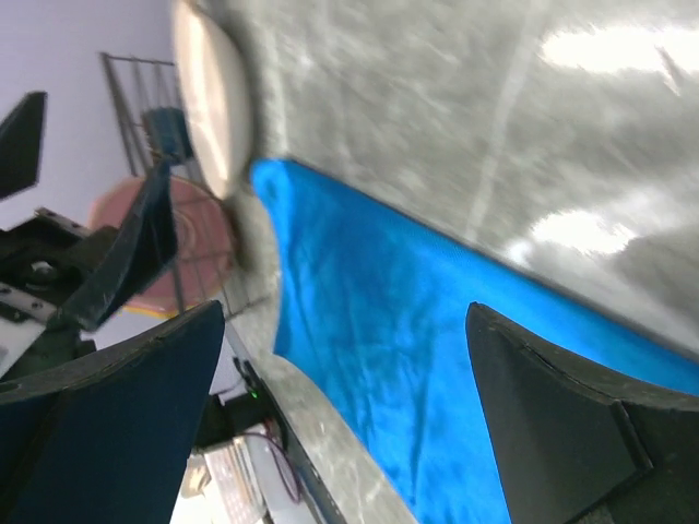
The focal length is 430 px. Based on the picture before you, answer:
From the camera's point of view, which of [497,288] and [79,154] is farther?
[79,154]

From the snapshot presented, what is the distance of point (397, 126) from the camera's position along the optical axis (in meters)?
0.24

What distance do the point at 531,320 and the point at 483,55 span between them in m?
0.11

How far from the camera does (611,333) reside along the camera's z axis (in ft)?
0.50

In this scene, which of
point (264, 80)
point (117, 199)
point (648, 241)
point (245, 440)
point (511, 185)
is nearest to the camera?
point (648, 241)

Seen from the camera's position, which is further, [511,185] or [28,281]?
[28,281]

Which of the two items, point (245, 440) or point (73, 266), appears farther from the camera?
point (245, 440)

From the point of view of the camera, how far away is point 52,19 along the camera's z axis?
25.91 inches

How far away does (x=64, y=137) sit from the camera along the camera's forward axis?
0.72 meters

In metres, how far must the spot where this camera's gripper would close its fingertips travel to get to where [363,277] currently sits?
0.17

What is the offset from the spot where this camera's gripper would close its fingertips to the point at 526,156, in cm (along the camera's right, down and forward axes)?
(7.2, -5.9, 1.8)

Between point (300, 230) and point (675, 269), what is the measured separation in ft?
1.02

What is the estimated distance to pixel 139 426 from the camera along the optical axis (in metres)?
0.09

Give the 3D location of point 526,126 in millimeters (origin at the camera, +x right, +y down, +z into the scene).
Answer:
(65, -51, 164)

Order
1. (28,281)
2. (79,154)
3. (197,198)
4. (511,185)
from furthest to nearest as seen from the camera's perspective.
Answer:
1. (79,154)
2. (197,198)
3. (28,281)
4. (511,185)

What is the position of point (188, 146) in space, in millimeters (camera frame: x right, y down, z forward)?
(-239, -159, 602)

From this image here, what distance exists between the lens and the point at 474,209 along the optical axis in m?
0.20

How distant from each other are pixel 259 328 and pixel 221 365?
427mm

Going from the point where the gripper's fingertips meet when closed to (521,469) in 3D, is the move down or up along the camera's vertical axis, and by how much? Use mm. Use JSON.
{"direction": "down", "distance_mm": 31}

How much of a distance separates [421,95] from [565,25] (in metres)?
0.08

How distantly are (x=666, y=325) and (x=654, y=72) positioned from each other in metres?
0.08

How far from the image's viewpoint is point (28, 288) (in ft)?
0.93

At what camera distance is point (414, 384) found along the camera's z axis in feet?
0.94

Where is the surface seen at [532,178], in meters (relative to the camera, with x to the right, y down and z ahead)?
(0.069, -0.032, 0.168)

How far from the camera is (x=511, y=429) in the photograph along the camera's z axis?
0.11 meters

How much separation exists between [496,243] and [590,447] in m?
0.13

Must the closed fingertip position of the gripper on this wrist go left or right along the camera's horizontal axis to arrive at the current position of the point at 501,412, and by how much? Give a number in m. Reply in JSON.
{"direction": "right", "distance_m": 0.044}
